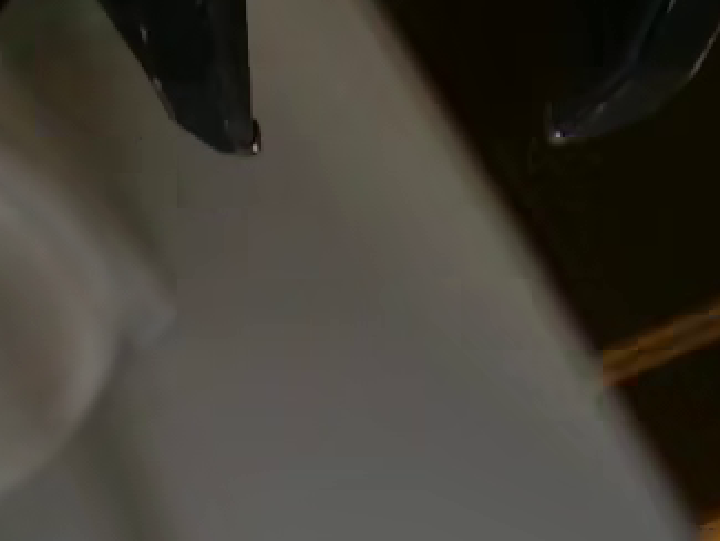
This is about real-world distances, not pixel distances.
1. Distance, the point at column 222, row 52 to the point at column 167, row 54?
6mm
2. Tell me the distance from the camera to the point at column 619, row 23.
It's roughly 82mm from the lens.
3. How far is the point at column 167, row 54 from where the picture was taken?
The camera is 80mm from the point at column 167, row 54.
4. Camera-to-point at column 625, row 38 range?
Its depth is about 82mm.
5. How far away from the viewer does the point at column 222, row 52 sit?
Roughly 83mm from the viewpoint.
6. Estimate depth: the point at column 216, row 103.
That's 90mm.
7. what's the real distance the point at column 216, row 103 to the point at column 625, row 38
It's about 40mm.
